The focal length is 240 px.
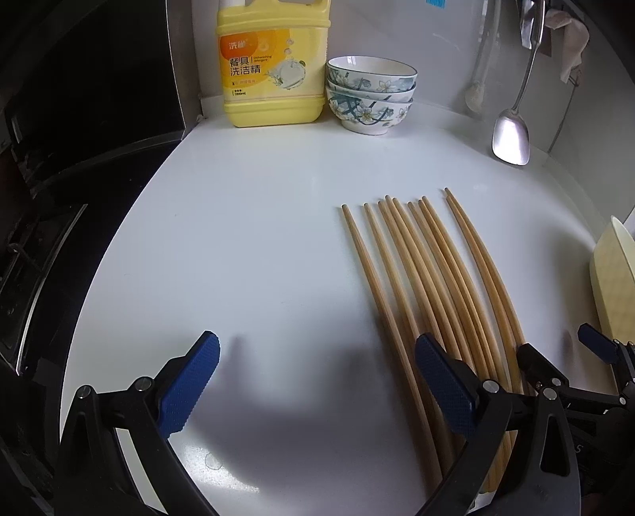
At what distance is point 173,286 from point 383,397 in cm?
14.9

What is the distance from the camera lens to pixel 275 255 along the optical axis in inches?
6.48

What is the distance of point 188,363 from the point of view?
0.080 metres

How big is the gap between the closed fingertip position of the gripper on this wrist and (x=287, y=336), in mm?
17

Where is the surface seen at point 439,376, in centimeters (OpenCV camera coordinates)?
(5.0, 4.5, 8.3)

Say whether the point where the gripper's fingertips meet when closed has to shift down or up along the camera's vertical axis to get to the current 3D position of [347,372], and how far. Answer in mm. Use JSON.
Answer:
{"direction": "down", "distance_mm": 23}

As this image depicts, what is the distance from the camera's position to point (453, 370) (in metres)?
0.076

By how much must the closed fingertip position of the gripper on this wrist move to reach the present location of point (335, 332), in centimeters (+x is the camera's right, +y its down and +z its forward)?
(1.0, 0.4, 0.4)

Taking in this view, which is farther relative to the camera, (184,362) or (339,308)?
(339,308)

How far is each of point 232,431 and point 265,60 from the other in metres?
0.348

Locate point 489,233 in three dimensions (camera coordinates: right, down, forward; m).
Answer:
(0.168, -0.031, 0.193)

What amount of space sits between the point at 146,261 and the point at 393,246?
0.192m

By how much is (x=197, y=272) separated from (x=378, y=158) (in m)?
0.220

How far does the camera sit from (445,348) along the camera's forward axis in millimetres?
126

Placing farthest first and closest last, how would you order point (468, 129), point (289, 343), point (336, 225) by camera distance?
point (468, 129)
point (336, 225)
point (289, 343)

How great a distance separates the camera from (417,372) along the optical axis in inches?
4.75

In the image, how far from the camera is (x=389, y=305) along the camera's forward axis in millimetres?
142

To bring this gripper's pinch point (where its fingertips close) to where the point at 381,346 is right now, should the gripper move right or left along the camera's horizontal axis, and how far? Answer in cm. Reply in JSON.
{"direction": "right", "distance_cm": 3.7}

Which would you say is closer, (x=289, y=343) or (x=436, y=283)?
(x=289, y=343)

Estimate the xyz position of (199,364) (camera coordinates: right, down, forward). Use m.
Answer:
(-0.050, 0.042, 0.088)

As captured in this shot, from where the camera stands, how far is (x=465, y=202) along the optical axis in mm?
218

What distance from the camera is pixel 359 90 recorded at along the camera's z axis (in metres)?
0.226

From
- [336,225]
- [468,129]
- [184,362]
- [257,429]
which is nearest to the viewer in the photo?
[184,362]

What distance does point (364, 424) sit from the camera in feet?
0.342

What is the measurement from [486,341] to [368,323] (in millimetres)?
83

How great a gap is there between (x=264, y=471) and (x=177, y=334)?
93mm
